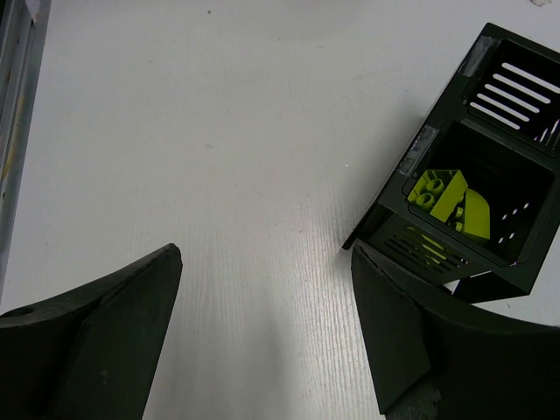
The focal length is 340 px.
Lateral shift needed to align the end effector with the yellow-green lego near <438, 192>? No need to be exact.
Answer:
Right 13 cm
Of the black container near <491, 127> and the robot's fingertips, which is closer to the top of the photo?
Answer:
The black container near <491, 127>
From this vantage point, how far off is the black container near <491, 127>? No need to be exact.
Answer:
24 cm
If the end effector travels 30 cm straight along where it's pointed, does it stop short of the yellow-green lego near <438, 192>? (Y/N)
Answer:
N
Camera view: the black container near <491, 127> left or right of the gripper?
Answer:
Right
